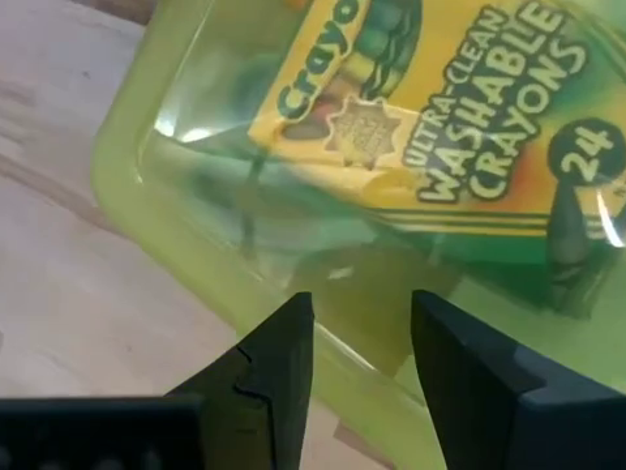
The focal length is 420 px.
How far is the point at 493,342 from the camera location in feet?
0.24

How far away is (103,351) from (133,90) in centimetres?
12.8

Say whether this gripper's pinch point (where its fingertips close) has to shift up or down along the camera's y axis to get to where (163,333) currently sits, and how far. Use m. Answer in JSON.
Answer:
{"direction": "down", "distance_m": 0.028}

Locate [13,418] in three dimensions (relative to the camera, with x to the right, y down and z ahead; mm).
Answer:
(-25, 15, 36)

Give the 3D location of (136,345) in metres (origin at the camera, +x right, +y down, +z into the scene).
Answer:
(-0.085, 0.053, 0.207)

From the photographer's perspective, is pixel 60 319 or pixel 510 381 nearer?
pixel 510 381

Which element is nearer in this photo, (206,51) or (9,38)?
(206,51)

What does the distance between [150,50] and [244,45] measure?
0.160ft

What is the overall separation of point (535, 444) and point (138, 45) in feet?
0.69

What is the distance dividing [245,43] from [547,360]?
0.15 meters

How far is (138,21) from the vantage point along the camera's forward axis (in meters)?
0.19

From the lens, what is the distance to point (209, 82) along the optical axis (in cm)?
17.7

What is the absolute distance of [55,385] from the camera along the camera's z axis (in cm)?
22.7

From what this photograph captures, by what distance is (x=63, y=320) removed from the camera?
0.22m

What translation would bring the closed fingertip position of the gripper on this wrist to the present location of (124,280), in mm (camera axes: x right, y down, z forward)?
(-105, 3, 98)

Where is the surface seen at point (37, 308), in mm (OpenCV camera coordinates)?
(-147, 39, 228)

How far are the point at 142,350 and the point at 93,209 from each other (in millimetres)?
73

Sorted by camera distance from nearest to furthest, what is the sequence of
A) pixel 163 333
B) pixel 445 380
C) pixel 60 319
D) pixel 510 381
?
pixel 510 381
pixel 445 380
pixel 163 333
pixel 60 319

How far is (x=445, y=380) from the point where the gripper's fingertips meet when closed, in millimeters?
31

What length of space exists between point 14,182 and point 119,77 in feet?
0.28

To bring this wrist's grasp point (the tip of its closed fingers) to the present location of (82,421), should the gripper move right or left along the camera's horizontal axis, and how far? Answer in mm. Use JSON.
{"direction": "left", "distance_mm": 34}

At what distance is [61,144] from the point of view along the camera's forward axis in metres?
0.21

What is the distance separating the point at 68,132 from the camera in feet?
0.70

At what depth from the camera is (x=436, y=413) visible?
0.09m

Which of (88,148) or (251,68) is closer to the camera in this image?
(251,68)

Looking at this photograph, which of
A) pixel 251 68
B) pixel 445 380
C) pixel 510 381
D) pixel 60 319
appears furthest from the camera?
pixel 60 319

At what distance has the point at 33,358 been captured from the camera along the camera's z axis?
0.761ft
